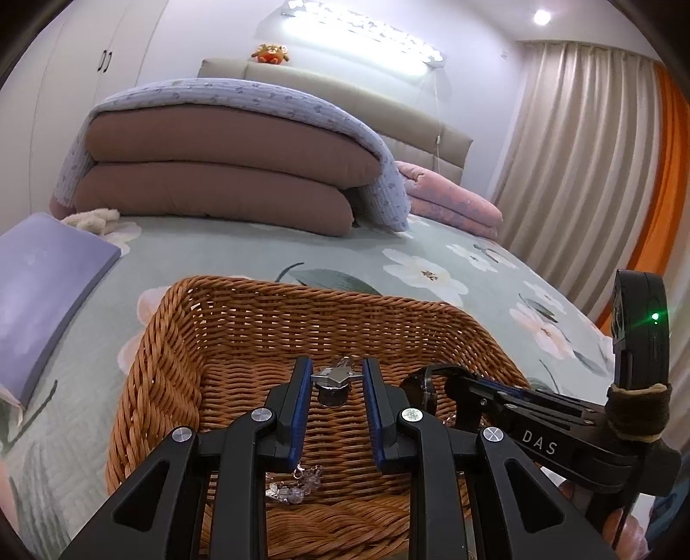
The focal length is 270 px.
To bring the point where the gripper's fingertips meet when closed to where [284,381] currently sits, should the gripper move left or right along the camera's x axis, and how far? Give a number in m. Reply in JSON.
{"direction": "left", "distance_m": 0.042}

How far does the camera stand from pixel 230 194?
431mm

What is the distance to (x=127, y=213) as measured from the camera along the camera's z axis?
14.48 inches

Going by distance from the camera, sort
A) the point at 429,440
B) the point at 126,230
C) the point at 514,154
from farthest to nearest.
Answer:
the point at 514,154
the point at 126,230
the point at 429,440

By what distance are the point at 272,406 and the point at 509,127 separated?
104.97 inches

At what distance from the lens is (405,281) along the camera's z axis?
0.45 metres

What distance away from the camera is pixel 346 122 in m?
0.45

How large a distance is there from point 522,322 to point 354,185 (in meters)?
0.47

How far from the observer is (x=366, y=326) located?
23.5 centimetres

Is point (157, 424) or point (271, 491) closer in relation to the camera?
point (157, 424)

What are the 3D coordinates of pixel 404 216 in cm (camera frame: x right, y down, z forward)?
(16.5, -20.1, 64.3)

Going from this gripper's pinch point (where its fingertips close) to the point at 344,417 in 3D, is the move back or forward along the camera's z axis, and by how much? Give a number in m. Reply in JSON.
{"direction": "forward", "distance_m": 0.048}

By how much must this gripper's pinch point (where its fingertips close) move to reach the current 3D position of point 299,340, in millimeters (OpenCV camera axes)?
(-33, 3, 87)

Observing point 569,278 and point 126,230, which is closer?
point 126,230

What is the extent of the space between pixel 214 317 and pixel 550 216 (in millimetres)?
2026

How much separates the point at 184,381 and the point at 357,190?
58.2 cm

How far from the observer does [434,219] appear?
3.871 ft

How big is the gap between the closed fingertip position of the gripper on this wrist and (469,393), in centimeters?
8.9

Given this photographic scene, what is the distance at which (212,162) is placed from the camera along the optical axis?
0.41 m

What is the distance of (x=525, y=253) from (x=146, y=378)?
6.971 feet

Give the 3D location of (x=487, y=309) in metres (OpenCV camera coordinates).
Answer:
(0.289, 0.027, 0.464)

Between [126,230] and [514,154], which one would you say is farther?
[514,154]

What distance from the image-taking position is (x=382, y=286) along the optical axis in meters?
0.41

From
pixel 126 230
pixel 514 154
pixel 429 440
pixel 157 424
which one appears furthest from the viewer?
pixel 514 154

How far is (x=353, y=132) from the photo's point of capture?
46.8cm

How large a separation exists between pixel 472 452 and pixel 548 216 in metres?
2.02

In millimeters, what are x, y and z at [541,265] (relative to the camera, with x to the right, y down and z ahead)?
(1409, -207, 1459)
